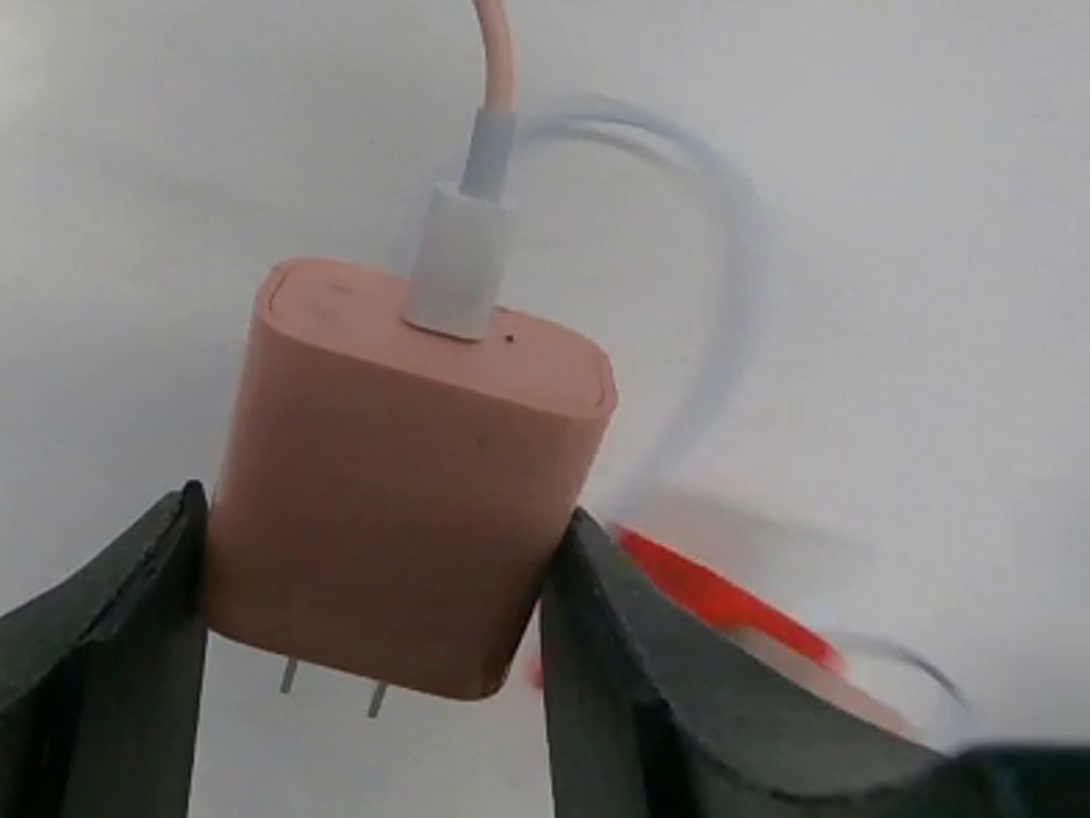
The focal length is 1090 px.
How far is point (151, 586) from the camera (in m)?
0.109
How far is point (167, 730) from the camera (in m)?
0.114
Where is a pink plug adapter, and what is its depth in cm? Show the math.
Location: (406, 470)
Opposite edges: (228, 440), (567, 523)
Size in the image = √((567 - 228)² + (523 - 440)²) = 349 px
True size ≈ 4.0 cm
Depth = focal length · true size / size in the image = 1090 · 4.0 / 349 = 12.5 cm
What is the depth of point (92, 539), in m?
0.293
